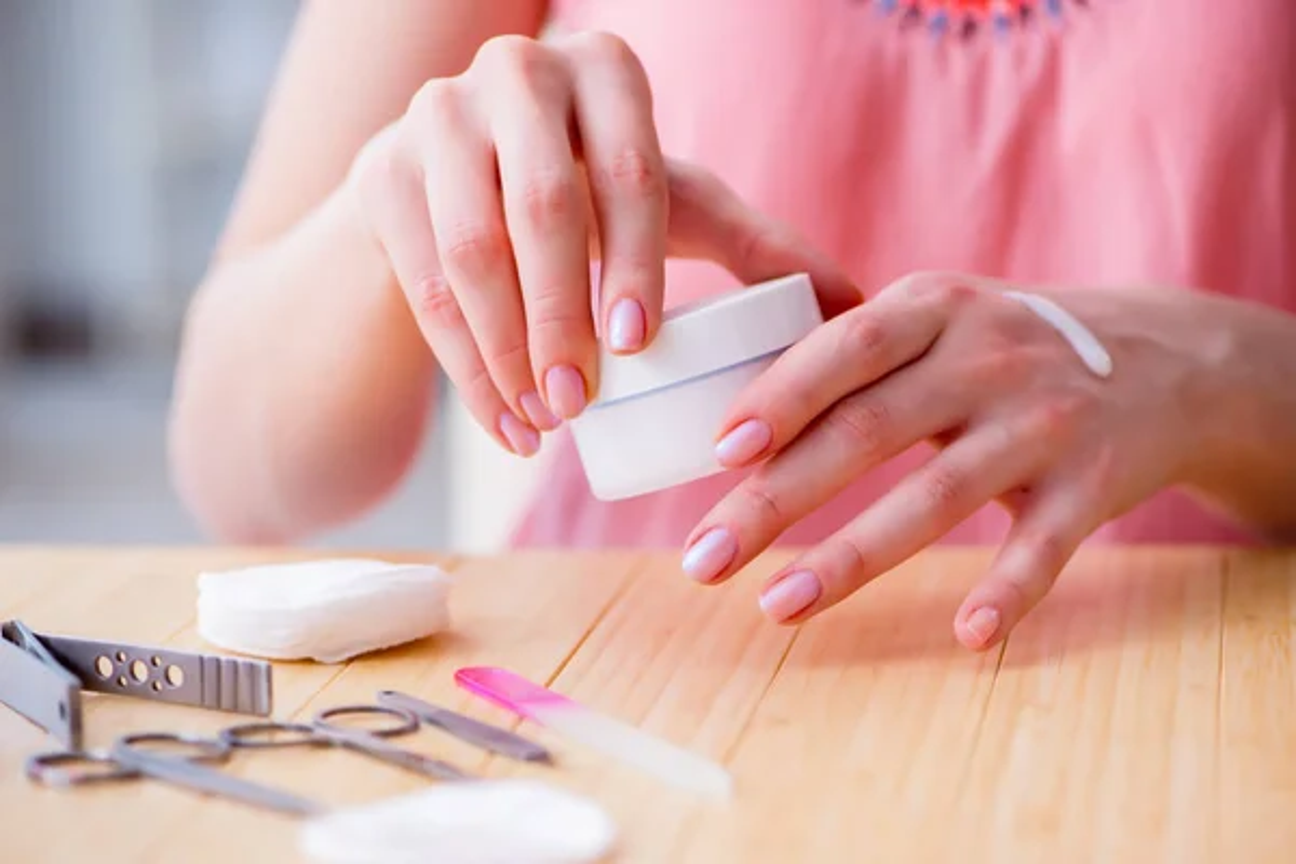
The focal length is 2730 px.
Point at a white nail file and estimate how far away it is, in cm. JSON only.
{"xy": [597, 731], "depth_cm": 71.4}
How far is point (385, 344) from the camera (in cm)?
99.1
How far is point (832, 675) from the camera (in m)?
0.770
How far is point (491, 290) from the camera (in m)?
0.798
